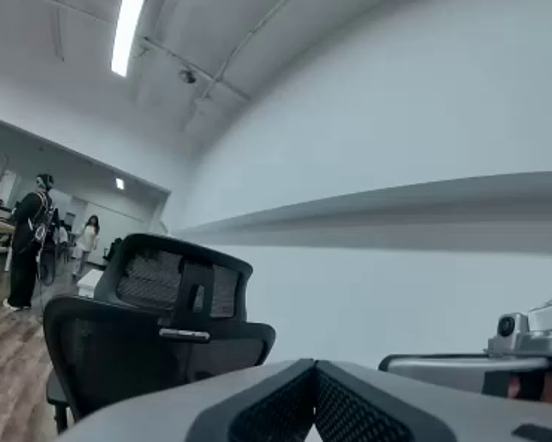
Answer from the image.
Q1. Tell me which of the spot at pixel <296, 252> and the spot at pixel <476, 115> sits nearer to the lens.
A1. The spot at pixel <476, 115>.

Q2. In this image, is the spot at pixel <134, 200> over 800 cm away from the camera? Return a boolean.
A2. False

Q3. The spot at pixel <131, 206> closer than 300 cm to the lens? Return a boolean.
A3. False

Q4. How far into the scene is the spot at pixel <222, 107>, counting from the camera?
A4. 328 cm.

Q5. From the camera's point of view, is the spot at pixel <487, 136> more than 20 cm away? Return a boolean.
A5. True

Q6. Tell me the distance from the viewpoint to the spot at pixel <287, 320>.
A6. 104 cm.

